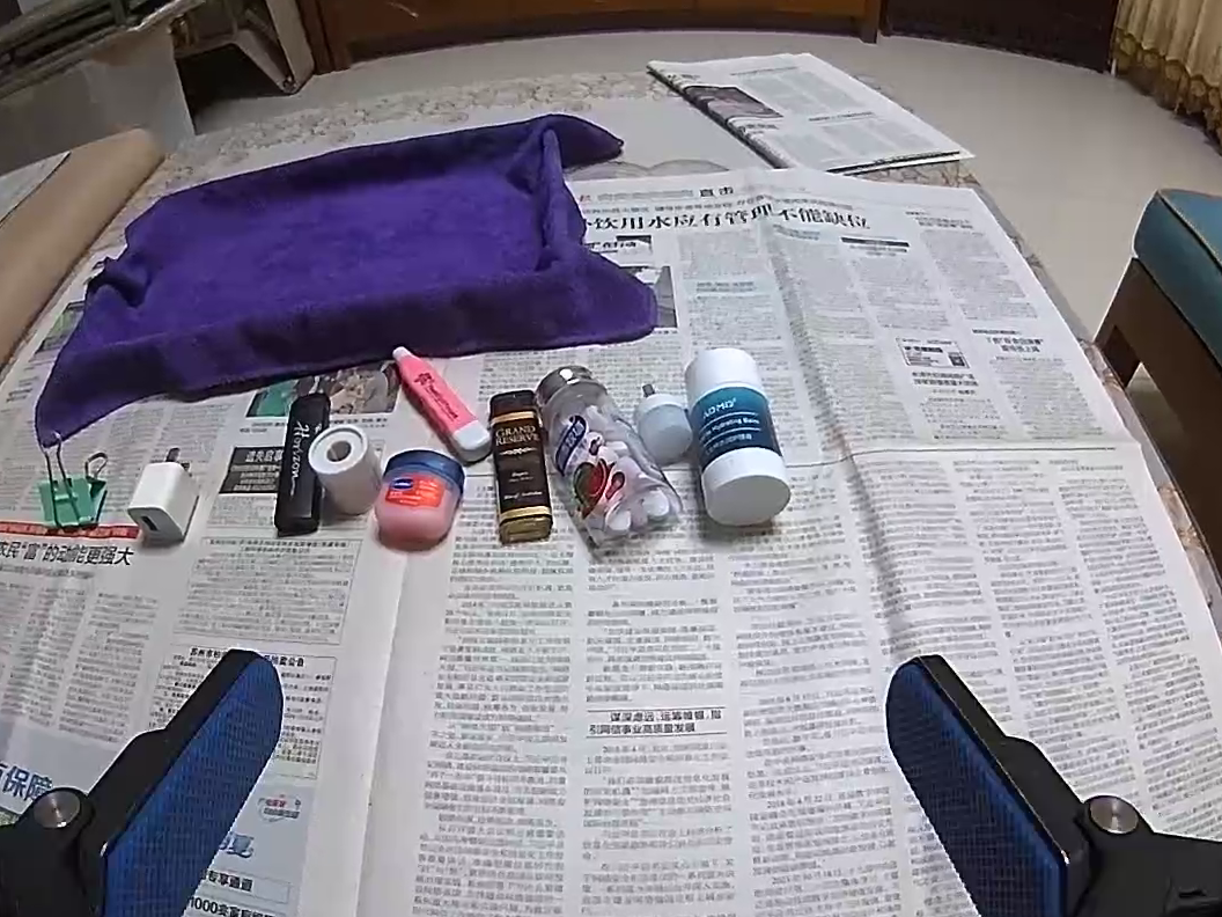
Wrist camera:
Operator: Sliding the white bottle at pixel (x=734, y=434) away from the white charger at pixel (x=162, y=503)? Push it right or left, as the camera sees it?
Robot: right
Operator: Turn the photo upside down with a half-turn. Is the white charger at pixel (x=162, y=503) then to the right or left of the white bottle at pixel (x=734, y=434)?
Robot: right
